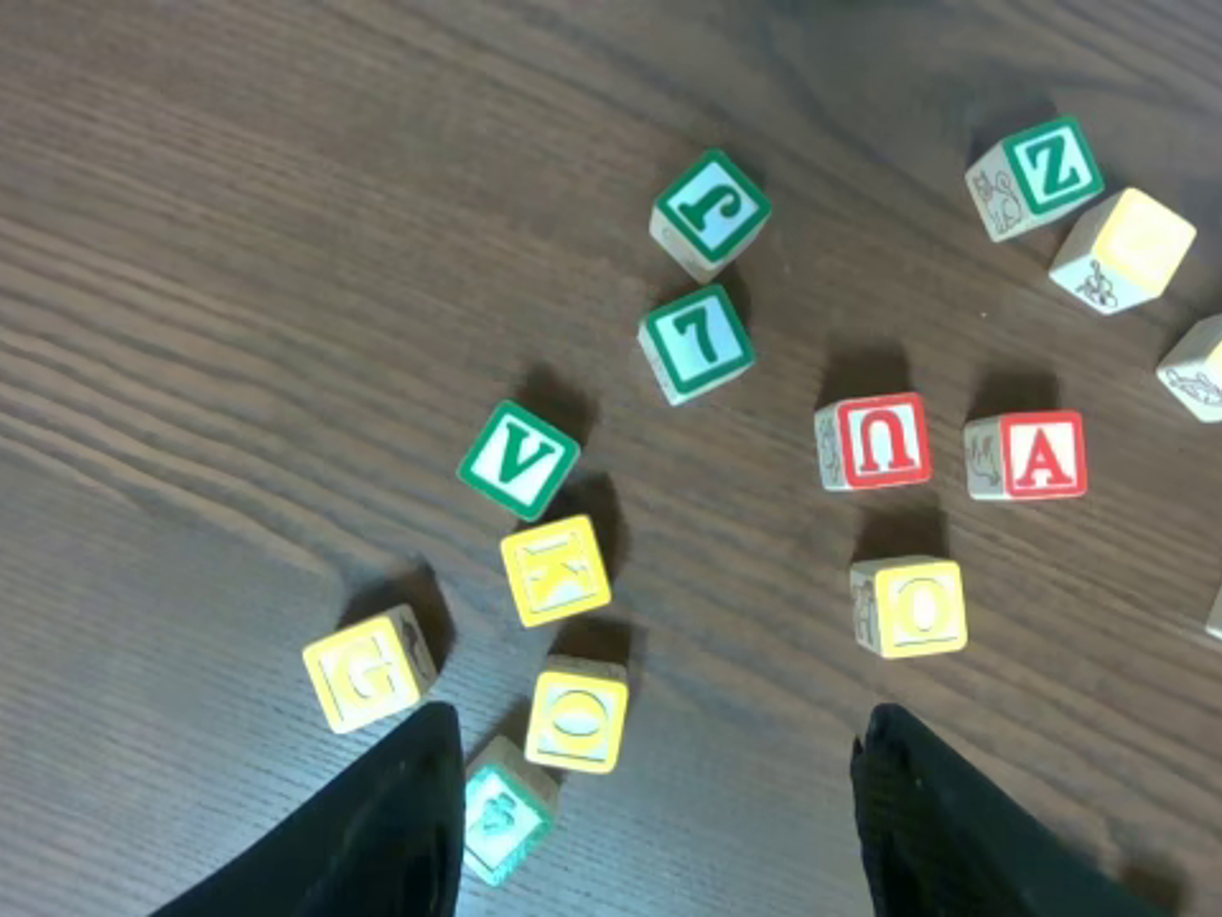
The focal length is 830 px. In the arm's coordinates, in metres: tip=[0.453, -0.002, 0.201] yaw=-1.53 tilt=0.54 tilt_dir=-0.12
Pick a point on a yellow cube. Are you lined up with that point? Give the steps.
Yellow cube: pixel (551, 551)
Going straight down, the gripper lands at: (601, 603)
Error right in the image ≈ -0.016 m
Error up in the image ≈ 0.017 m
Image right, in the arm's axes = (cos(yaw), sin(yaw)) = (cos(-1.53), sin(-1.53)) = (0.041, -0.999)
Image up, in the arm's axes = (-sin(yaw), cos(yaw)) = (0.999, 0.041)
Move = error right × image right + error up × image up = -0.016 × (0.041, -0.999) + 0.017 × (0.999, 0.041) = (0.016, 0.017) m
Target = tip + move = (0.453, -0.002) + (0.016, 0.017) = (0.469, 0.015) m
Distance to move = √(0.016² + 0.017²) = 0.023 m
Lined up (within 0.02 m)? 0.023 ≥ 0.02, so no
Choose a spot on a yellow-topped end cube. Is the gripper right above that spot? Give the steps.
Yellow-topped end cube: pixel (579, 711)
Going straight down, the gripper lands at: (601, 603)
Error right in the image ≈ -0.007 m
Error up in the image ≈ -0.035 m
Image right, in the arm's axes = (cos(yaw), sin(yaw)) = (cos(-1.53), sin(-1.53)) = (0.041, -0.999)
Image up, in the arm's axes = (-sin(yaw), cos(yaw)) = (0.999, 0.041)
Move = error right × image right + error up × image up = -0.007 × (0.041, -0.999) + (-0.035) × (0.999, 0.041) = (-0.035, 0.006) m
Target = tip + move = (0.453, -0.002) + (-0.035, 0.006) = (0.418, 0.004) m
Distance to move = √((-0.035)² + 0.006²) = 0.036 m
Lined up (within 0.02 m)? 0.036 ≥ 0.02, so no
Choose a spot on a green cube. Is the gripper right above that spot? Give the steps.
Green cube: pixel (523, 457)
Going straight down, the gripper lands at: (601, 603)
Error right in the image ≈ -0.026 m
Error up in the image ≈ 0.048 m
Image right, in the arm's axes = (cos(yaw), sin(yaw)) = (cos(-1.53), sin(-1.53)) = (0.041, -0.999)
Image up, in the arm's axes = (-sin(yaw), cos(yaw)) = (0.999, 0.041)
Move = error right × image right + error up × image up = -0.026 × (0.041, -0.999) + 0.048 × (0.999, 0.041) = (0.047, 0.028) m
Target = tip + move = (0.453, -0.002) + (0.047, 0.028) = (0.500, 0.026) m
Distance to move = √(0.047² + 0.028²) = 0.055 m
Lined up (within 0.02 m)? 0.055 ≥ 0.02, so no
